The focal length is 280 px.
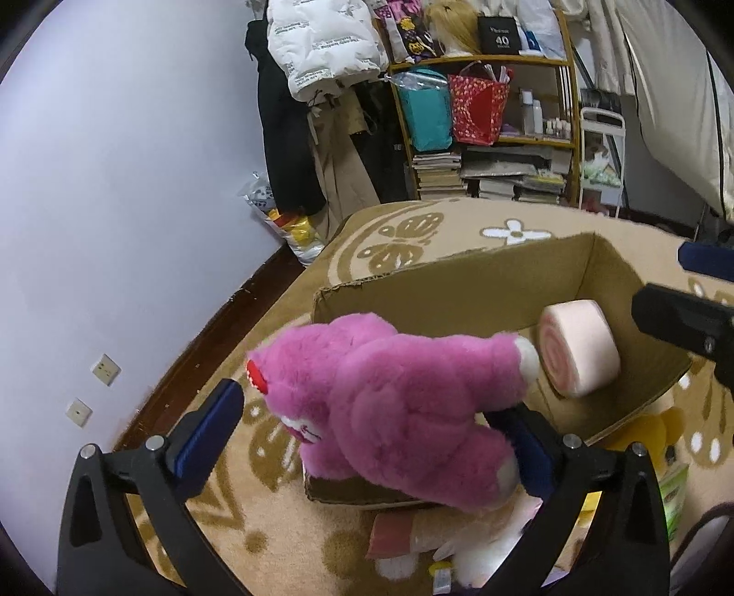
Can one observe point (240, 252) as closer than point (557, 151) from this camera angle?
No

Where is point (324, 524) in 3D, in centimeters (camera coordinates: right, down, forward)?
(-3.1, 18.0, 17.3)

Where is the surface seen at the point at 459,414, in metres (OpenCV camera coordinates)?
(0.028, 0.033, 0.074)

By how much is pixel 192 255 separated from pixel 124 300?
322 mm

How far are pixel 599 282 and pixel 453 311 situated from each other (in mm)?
142

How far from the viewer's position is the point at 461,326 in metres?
0.24

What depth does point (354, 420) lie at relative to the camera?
7.6 centimetres

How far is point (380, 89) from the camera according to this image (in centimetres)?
94.1

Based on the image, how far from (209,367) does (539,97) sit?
5.835ft

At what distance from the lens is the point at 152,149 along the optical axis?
2.186 feet

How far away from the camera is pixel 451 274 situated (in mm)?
201

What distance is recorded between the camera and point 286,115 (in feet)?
2.69

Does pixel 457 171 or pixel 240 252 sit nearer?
pixel 457 171

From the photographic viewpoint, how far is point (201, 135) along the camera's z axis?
809mm

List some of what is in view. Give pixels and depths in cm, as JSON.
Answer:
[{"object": "open cardboard box", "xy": [459, 294], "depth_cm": 21.5}, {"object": "pink plush bear", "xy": [404, 408], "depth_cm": 7.3}, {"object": "pink-and-white swirl roll cushion", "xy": [578, 353], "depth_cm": 16.8}]

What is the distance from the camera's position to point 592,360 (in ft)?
0.53

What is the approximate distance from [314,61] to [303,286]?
0.64 meters

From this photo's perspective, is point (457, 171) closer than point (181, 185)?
No
